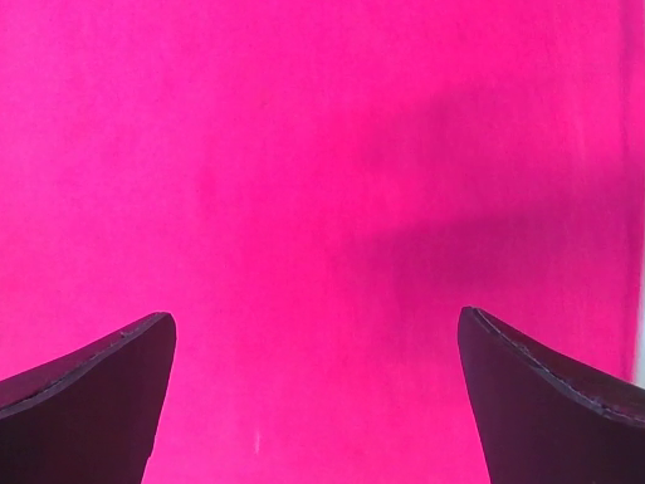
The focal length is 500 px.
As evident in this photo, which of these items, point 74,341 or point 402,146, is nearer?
point 402,146

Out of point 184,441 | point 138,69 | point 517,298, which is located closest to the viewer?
point 517,298

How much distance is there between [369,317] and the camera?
0.775 feet

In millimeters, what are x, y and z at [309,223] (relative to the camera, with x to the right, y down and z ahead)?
(-6, -9, 238)

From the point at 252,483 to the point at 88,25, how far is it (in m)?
0.27

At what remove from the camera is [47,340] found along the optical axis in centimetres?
32.5

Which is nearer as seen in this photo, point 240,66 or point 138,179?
point 240,66

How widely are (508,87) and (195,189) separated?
0.511 feet

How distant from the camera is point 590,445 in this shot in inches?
2.84

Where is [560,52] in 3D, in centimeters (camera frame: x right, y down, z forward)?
(8.9, -7.1, 18.5)

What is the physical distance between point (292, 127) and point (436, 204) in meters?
0.07

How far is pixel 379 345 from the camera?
0.24 m

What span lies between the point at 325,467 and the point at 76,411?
19.9 cm

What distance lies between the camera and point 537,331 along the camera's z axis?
209 mm

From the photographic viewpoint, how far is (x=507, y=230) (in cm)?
20.5

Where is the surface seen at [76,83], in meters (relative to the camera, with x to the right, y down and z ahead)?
(-0.133, -0.086, 0.272)

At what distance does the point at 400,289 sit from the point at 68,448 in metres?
0.16

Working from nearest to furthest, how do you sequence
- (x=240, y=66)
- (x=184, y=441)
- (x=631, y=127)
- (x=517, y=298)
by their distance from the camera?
(x=631, y=127), (x=517, y=298), (x=240, y=66), (x=184, y=441)

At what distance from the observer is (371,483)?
0.26 m

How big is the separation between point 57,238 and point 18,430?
255mm

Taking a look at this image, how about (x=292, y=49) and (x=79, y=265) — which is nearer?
(x=292, y=49)

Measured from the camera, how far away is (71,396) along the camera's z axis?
91 millimetres

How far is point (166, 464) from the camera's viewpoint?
308 millimetres
